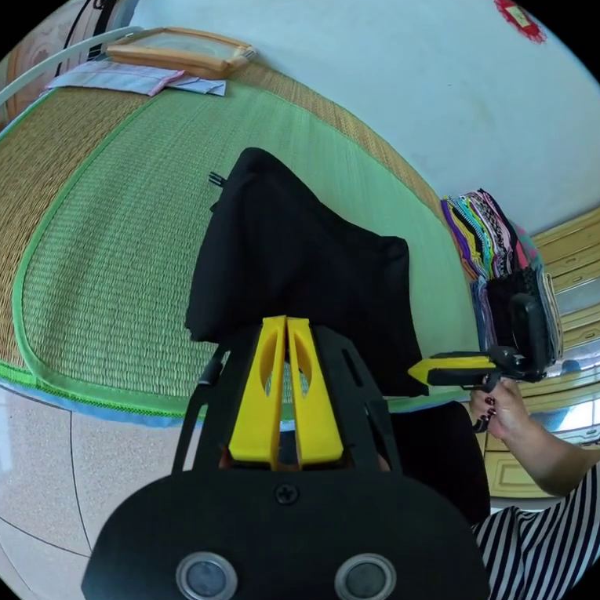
Question: Let me know the depth of the surface at <235, 146>. No need to be exact.
Answer: Around 45 centimetres.

Question: Is it the surface at <202, 350> or the surface at <181, 496> that's closer to the camera?
Answer: It looks like the surface at <181, 496> is nearer.

Question: dist the surface at <158, 306> to the surface at <235, 146>? No need to be exact.
Answer: Roughly 42 centimetres in a straight line.

